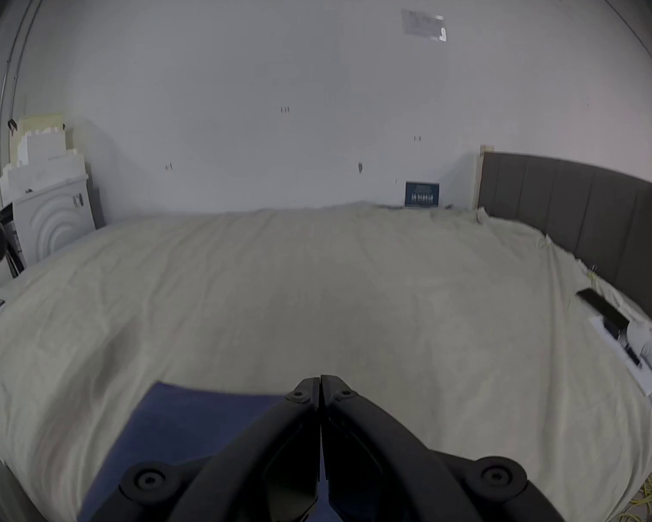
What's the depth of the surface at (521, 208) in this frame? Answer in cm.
68.8 centimetres
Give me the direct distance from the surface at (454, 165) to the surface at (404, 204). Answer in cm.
33.3 centimetres
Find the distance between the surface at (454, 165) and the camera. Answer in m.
1.056 metres
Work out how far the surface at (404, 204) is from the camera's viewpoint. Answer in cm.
114.7 centimetres
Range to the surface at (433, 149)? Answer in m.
1.032 metres
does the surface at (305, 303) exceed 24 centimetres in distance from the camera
yes
